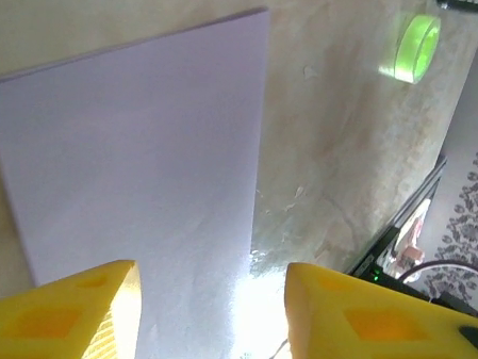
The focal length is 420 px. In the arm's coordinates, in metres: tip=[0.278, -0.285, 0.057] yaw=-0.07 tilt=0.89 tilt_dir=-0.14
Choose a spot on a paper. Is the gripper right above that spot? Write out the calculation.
Paper: pixel (127, 146)
Spot straight below the gripper: (95, 204)
Error right in the image ≈ 0.012 m
Error up in the image ≈ 0.014 m
Image right, in the arm's axes = (cos(yaw), sin(yaw)) = (cos(-0.07), sin(-0.07)) = (0.998, -0.070)
Image up, in the arm's axes = (-sin(yaw), cos(yaw)) = (0.070, 0.998)
Move = error right × image right + error up × image up = 0.012 × (0.998, -0.070) + 0.014 × (0.070, 0.998) = (0.013, 0.013) m
Goal = tip + move = (0.278, -0.285) + (0.013, 0.013) = (0.291, -0.272) m
Distance to move = √(0.013² + 0.013²) = 0.018 m
Lined up (within 0.02 m)? 0.018 < 0.02, so yes
